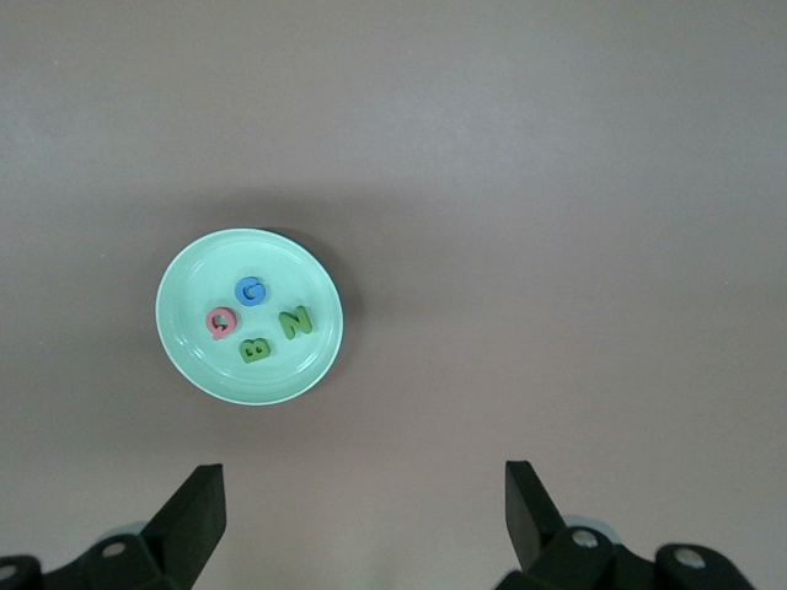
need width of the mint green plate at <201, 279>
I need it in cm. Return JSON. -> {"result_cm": 19.7}
